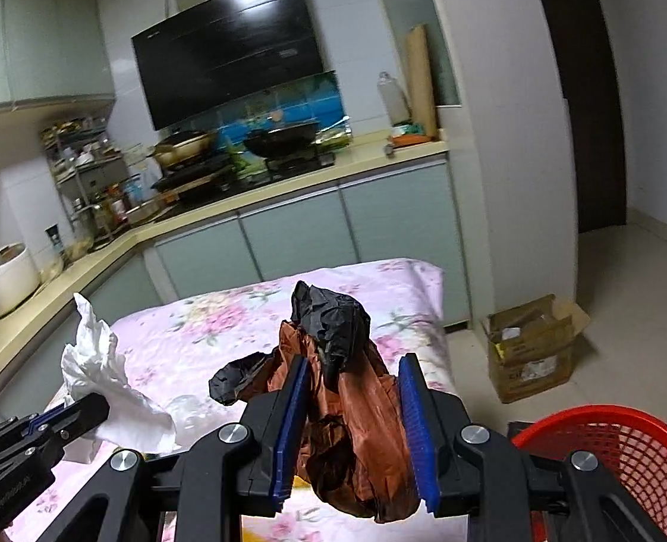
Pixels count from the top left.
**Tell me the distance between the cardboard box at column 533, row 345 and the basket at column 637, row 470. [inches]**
About 30.6 inches apart.

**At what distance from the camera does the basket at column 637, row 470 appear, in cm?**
Maybe 22.1 centimeters.

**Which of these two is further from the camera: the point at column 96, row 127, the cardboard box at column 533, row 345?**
The point at column 96, row 127 is further.

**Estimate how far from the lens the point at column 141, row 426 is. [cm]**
About 17.2 centimeters from the camera.

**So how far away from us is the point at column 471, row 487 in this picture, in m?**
0.060 meters or so.

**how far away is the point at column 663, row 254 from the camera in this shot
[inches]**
I'd say 53.8 inches.

